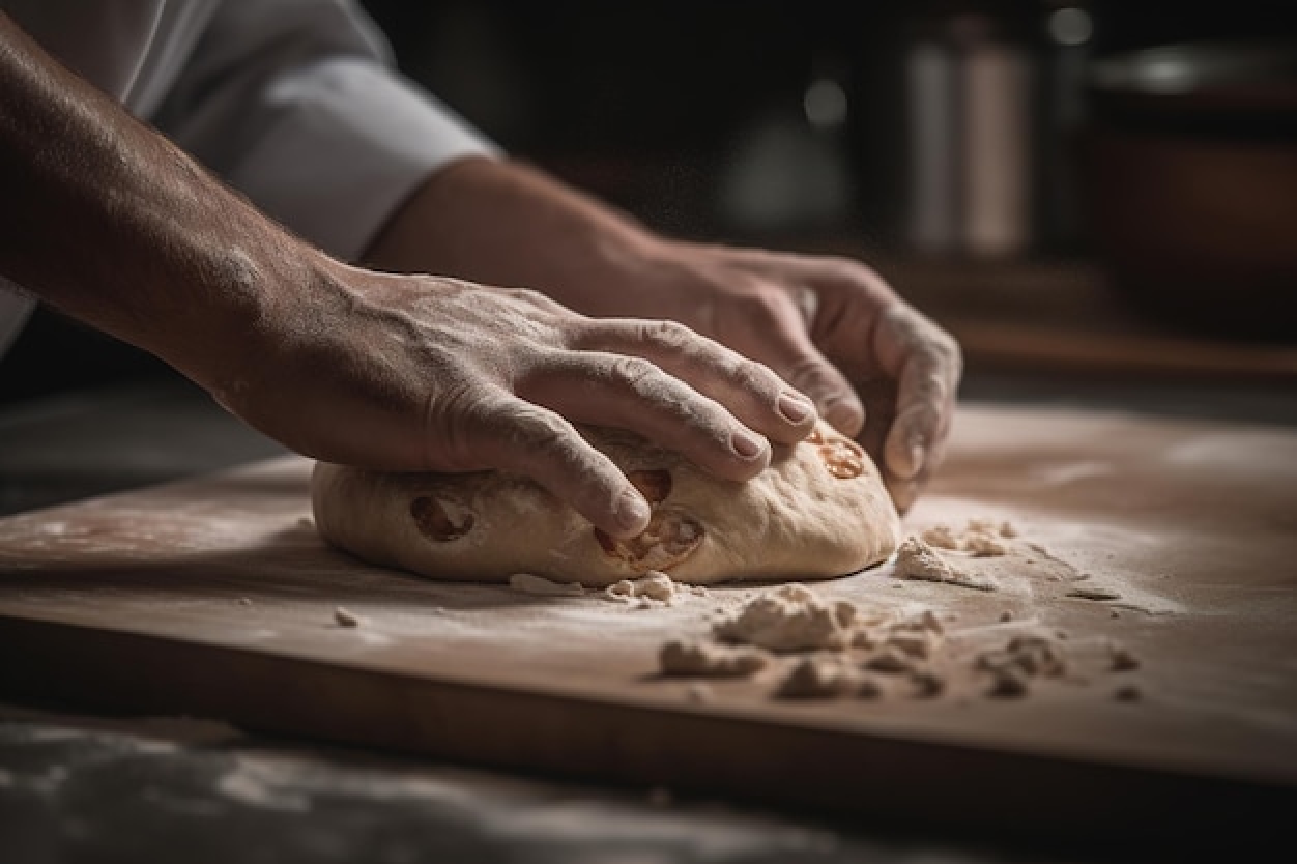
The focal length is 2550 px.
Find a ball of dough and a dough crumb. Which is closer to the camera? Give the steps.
Ball of dough: at (680, 533), depth: about 85.7 cm
Dough crumb: at (790, 622), depth: about 76.0 cm
Comparison: 76.0 < 85.7
Answer: dough crumb
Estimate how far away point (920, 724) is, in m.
0.700
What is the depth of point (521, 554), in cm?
85.1
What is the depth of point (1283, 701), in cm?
73.1
